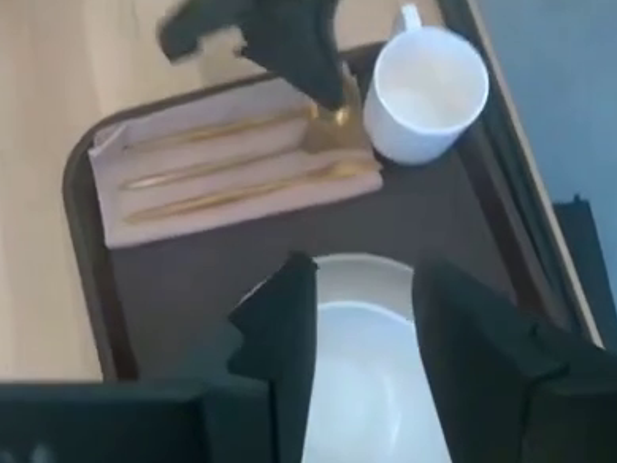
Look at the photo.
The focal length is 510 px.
[request] In the gripper's frame of reference, is the bowl near (x=357, y=341) up or down from the jaws' axis, and how much? Answer in inches. A rough figure will do.
[reply] That's 7 inches down, gripper frame.
[request] How far past the fingertips, in the pointing direction, is the bowl near (x=357, y=341)? Answer in inches. A rough figure will do.
[reply] Around 9 inches forward.
